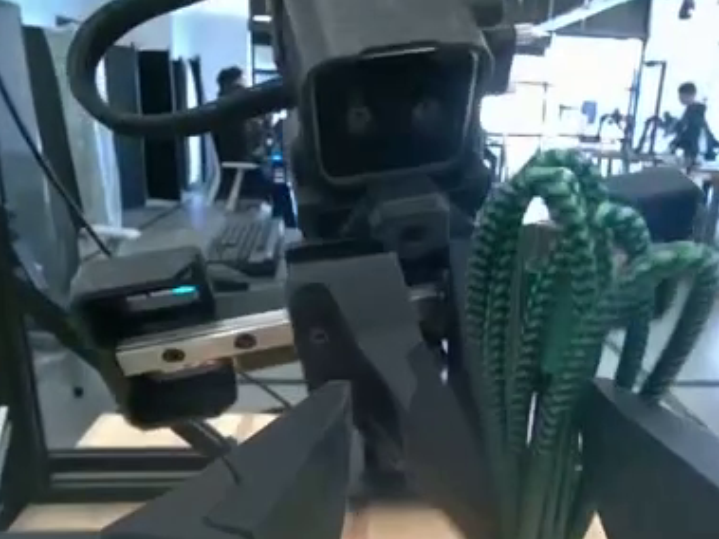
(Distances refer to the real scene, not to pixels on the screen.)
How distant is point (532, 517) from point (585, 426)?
0.83 inches

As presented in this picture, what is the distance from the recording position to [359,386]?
161 mm

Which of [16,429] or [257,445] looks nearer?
[257,445]

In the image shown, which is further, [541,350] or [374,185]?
[374,185]

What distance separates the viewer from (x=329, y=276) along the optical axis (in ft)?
0.523

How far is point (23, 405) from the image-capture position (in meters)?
0.598

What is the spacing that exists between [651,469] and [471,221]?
0.118m

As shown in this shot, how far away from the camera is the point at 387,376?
0.149 metres

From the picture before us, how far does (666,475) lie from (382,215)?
0.386ft

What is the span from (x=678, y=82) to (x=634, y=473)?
5872 millimetres

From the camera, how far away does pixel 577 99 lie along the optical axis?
200.42 inches

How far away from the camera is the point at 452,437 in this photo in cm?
13.6

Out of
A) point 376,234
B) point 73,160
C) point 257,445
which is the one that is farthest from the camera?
point 73,160

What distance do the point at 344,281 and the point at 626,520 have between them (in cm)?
9.3

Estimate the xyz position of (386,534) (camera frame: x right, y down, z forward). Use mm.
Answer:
(26, 253, 575)

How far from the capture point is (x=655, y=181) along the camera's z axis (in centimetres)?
17.5

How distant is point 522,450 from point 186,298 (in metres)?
0.111

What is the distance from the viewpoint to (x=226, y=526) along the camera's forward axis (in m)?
0.058

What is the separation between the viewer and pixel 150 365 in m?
0.181

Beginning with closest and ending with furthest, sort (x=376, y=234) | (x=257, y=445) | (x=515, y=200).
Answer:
(x=257, y=445)
(x=515, y=200)
(x=376, y=234)

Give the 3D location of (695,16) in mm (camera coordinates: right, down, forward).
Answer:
(2847, -2148, 5045)

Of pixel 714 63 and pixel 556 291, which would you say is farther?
pixel 714 63

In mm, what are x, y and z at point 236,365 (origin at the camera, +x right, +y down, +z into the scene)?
(-38, 30, 193)
